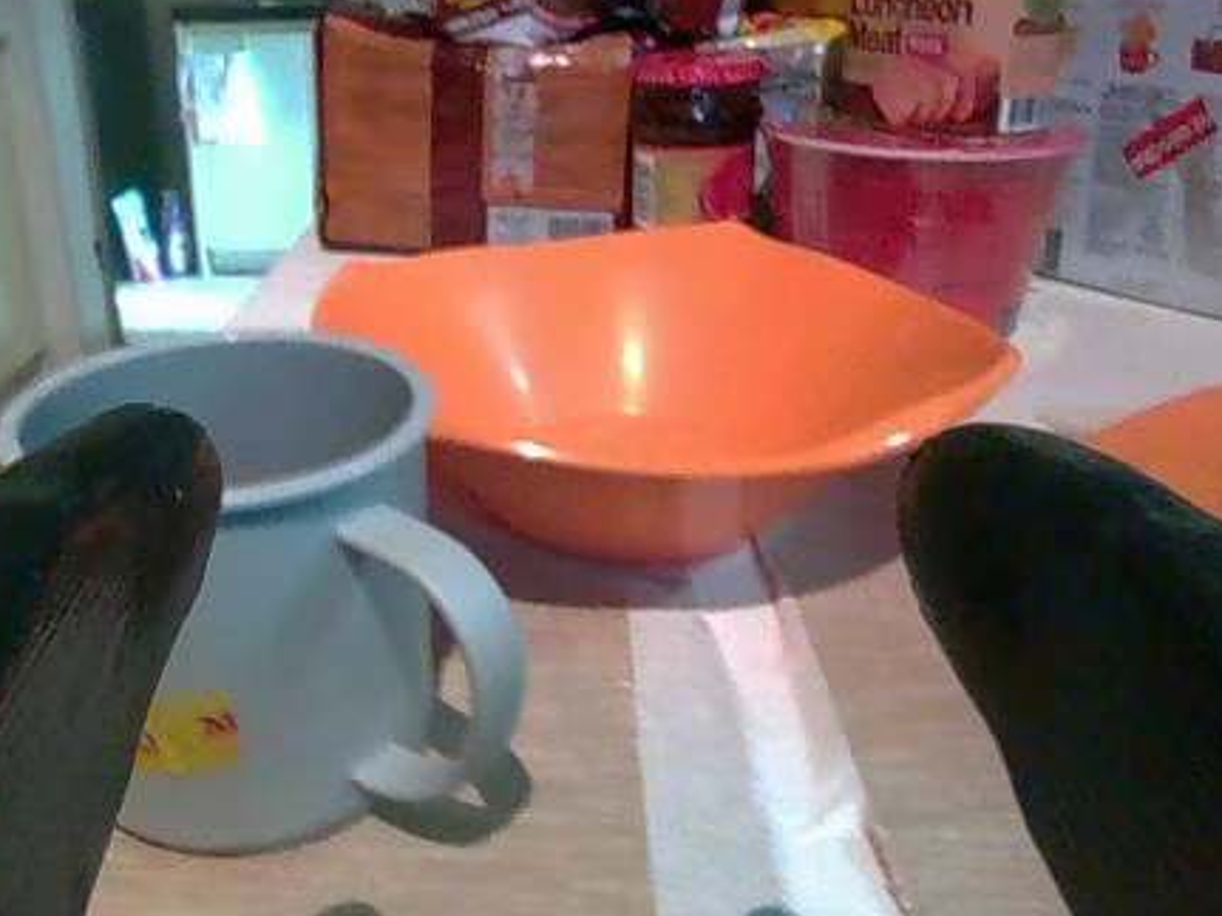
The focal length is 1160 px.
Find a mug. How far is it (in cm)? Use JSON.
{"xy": [253, 574], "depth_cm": 19.8}
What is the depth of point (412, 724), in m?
0.229
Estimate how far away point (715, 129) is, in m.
0.511
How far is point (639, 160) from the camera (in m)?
0.535
